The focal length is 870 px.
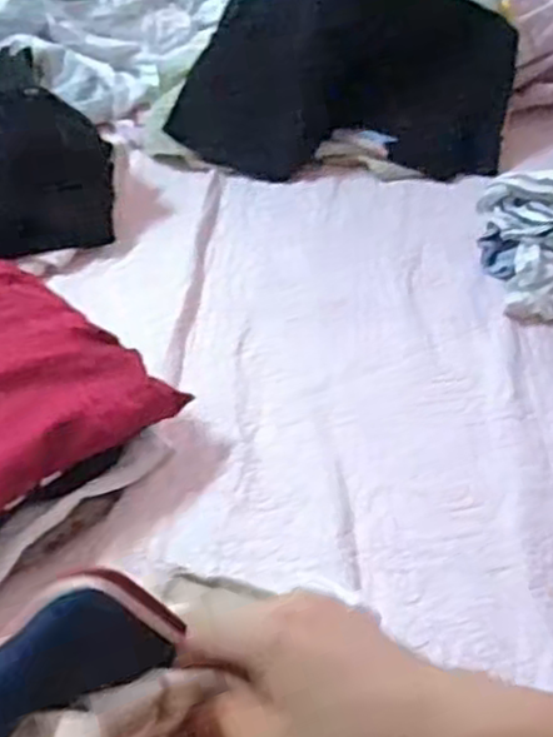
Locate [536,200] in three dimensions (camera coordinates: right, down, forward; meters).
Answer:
(0.233, -0.151, 0.756)

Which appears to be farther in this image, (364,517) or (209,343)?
(209,343)

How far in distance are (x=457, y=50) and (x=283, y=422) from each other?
49.0 cm

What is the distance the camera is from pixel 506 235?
0.737m

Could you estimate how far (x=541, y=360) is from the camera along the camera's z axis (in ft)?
2.171

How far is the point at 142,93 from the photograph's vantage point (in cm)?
101.5

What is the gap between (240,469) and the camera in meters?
0.594

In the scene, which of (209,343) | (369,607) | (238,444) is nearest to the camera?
(369,607)

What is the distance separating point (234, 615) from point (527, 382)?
363mm

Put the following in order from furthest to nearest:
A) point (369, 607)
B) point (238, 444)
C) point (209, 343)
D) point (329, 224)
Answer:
point (329, 224) > point (209, 343) > point (238, 444) > point (369, 607)

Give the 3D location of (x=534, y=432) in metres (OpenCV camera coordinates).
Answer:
(0.183, 0.045, 0.596)

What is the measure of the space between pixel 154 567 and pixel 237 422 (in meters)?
0.132

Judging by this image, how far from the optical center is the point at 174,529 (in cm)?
55.9

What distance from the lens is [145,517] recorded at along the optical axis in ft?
1.865

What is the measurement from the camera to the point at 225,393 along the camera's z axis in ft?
2.135

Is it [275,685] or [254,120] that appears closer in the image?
[275,685]

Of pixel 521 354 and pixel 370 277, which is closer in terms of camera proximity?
pixel 521 354

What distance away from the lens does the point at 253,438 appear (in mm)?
616

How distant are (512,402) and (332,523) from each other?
16.8cm

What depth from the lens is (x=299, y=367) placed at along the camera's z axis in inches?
26.40

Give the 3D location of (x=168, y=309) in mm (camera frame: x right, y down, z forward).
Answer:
(-84, -48, 737)

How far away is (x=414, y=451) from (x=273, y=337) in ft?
0.553

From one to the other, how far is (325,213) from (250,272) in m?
0.125
